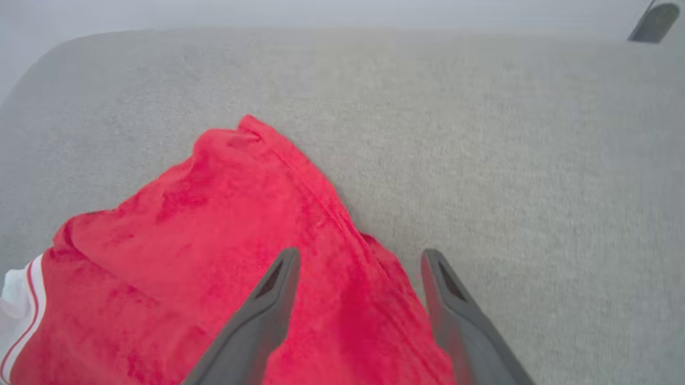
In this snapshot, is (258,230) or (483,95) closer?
(258,230)

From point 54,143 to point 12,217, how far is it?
9.6 cm

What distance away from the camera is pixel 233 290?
231 mm

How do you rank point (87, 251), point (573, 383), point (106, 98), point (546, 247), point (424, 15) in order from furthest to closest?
point (424, 15) → point (106, 98) → point (87, 251) → point (546, 247) → point (573, 383)

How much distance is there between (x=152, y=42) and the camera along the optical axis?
445mm

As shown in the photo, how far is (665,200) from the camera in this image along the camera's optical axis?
0.217m

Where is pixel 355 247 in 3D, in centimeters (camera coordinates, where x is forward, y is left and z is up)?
(21.8, -1.0, -3.9)

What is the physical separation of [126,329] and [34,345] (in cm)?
10.2

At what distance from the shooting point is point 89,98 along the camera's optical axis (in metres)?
0.410

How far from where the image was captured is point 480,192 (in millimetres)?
242

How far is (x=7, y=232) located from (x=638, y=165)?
24.42 inches

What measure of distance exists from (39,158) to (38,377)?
0.850 feet

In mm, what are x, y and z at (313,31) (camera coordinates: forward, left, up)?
(383, 35, 195)

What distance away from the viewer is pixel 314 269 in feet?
0.716

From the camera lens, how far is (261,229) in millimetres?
245

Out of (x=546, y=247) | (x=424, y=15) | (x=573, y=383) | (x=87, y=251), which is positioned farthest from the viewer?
(x=424, y=15)

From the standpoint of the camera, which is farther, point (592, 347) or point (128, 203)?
point (128, 203)

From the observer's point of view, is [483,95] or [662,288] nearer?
[662,288]

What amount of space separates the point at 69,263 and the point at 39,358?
0.082 metres

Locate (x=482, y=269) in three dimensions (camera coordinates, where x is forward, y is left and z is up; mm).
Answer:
(219, -101, -56)

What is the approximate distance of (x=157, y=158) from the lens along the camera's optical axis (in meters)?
0.326

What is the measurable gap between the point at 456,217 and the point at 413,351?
0.104 metres

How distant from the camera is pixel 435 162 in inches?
10.24
